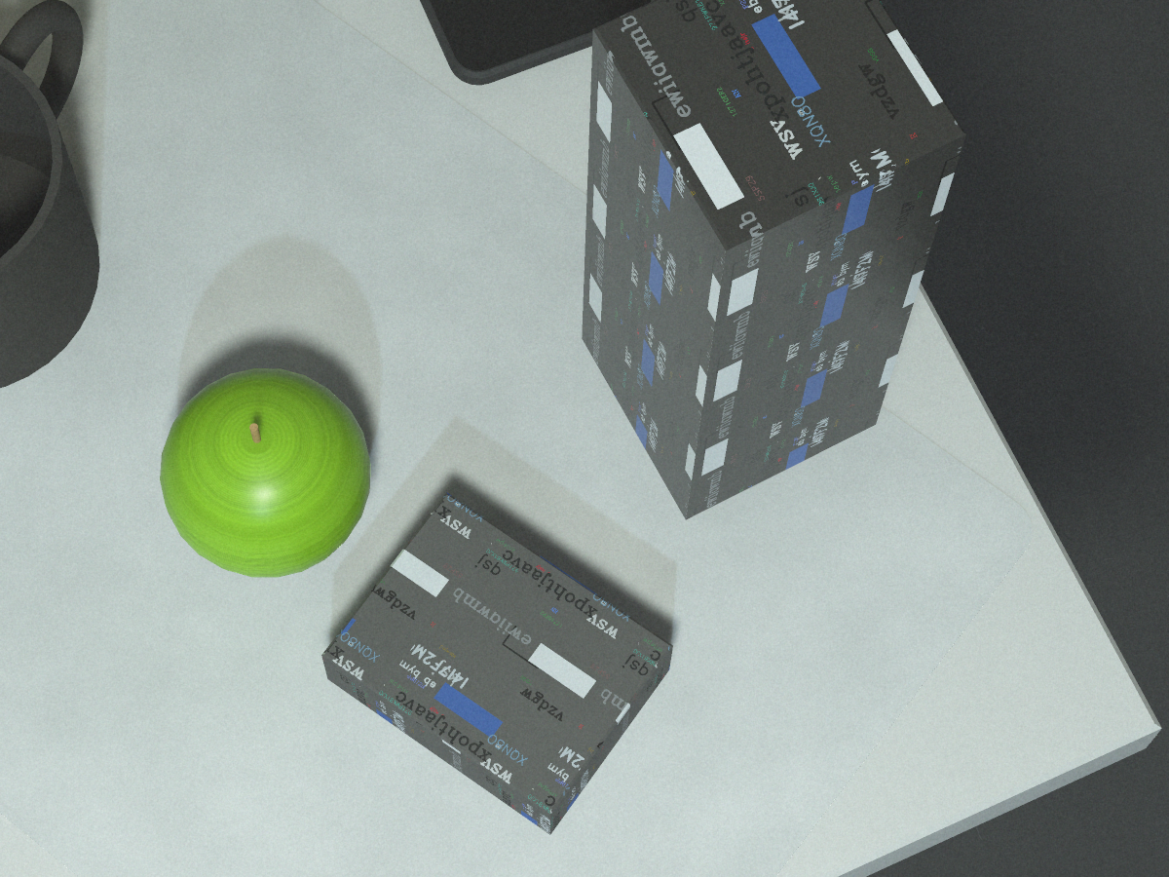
From the lens, the surface at (x=207, y=735) is about 88 cm away.
The estimated depth of the mug seen at (x=63, y=226) from the camera is 87 cm.
Of the two, the surface at (x=636, y=37) and the box seen at (x=498, y=662), the farther is the box seen at (x=498, y=662).
In this photo, of the surface at (x=529, y=167) and the surface at (x=733, y=64), the more distant one is the surface at (x=529, y=167).
The surface at (x=282, y=493) sits 85 cm from the camera.
The scene depth at the surface at (x=278, y=505) is 85 cm.
